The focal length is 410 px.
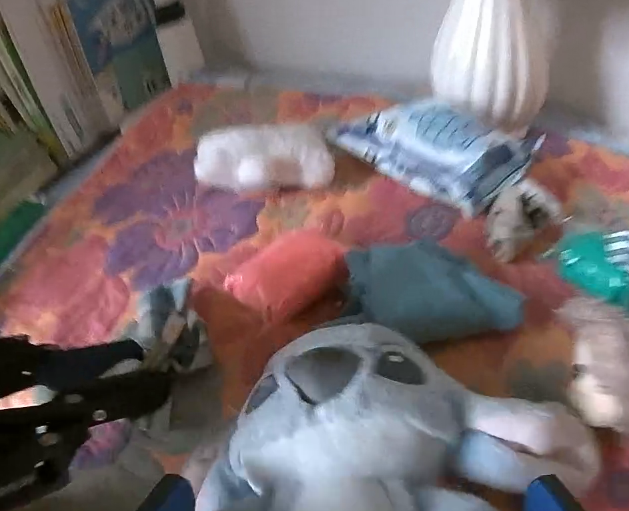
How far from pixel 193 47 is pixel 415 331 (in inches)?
17.88

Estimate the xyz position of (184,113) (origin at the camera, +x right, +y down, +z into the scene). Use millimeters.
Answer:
(-136, -155, 402)

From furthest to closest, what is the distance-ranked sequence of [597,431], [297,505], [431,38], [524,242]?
[431,38], [524,242], [597,431], [297,505]

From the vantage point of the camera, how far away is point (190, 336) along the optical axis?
18.5 centimetres

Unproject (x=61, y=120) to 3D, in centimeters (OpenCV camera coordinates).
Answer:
(-30.9, -18.8, 42.4)

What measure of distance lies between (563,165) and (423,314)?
0.653 ft

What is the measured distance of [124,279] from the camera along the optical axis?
0.810 feet

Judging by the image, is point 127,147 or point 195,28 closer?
point 127,147

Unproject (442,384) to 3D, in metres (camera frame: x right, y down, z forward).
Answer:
(0.039, 0.038, 0.116)

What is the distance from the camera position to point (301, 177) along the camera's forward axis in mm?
260

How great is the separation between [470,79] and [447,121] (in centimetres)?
6.3

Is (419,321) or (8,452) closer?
(8,452)

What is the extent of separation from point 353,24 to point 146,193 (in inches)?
11.01

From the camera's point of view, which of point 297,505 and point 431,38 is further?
point 431,38

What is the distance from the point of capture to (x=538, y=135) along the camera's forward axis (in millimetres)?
299

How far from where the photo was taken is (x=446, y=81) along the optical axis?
0.281m

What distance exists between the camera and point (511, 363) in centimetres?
16.2

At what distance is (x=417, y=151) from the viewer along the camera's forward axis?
238 millimetres

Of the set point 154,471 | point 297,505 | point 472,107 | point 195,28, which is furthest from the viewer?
point 195,28

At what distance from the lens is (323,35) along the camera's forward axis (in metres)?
0.429

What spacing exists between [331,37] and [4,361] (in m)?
0.434

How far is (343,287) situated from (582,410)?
120 mm

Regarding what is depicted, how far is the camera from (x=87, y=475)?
154 mm
